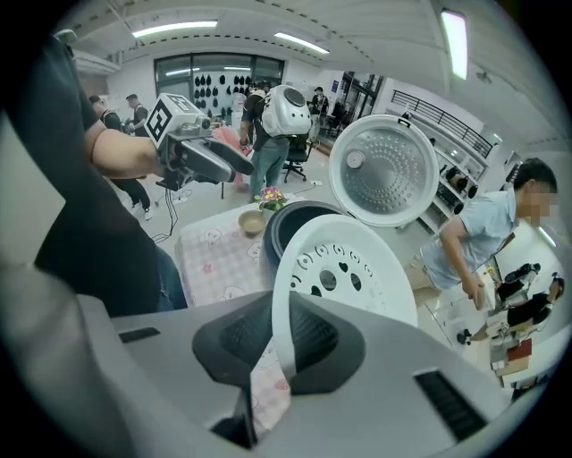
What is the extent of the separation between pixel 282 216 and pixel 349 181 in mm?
214

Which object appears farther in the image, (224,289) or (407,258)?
(407,258)

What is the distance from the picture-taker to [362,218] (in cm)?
34.8

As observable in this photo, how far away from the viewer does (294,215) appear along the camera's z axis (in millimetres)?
363

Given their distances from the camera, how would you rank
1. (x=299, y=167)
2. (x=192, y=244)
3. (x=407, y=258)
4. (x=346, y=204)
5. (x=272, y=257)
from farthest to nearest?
(x=299, y=167) → (x=407, y=258) → (x=192, y=244) → (x=346, y=204) → (x=272, y=257)

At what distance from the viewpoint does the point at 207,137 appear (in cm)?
19.4

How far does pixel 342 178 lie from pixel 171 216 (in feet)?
6.923

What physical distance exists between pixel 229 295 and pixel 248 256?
0.152 m

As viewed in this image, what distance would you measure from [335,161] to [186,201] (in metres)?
2.160

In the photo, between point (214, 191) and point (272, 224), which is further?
point (214, 191)

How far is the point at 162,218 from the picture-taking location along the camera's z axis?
1512 millimetres

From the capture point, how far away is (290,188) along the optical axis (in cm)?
225.8

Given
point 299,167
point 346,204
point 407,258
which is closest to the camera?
point 346,204

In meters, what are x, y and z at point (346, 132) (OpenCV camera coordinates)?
(0.154, -0.237, 0.282)

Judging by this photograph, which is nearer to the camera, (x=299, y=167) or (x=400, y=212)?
(x=400, y=212)

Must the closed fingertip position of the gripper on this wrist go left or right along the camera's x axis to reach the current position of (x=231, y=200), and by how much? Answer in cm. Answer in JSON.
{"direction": "left", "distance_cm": 76.2}

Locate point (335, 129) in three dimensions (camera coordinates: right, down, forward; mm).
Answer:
(1750, -3391, 3916)

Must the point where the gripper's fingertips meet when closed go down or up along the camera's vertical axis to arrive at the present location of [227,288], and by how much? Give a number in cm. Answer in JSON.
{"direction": "down", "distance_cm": 14.6}

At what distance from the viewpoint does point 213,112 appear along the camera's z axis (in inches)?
110.88

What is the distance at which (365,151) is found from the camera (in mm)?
282

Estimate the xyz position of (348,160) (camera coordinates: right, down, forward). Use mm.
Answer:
(168, -178, 320)

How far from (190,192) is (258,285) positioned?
2.175 meters

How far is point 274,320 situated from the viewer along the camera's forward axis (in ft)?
0.310

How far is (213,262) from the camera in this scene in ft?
1.455

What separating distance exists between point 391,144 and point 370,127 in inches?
2.41

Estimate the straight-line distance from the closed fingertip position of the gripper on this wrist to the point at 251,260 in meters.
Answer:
0.389

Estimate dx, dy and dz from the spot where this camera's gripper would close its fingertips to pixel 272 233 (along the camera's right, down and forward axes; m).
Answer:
(-0.021, -0.038, 0.186)
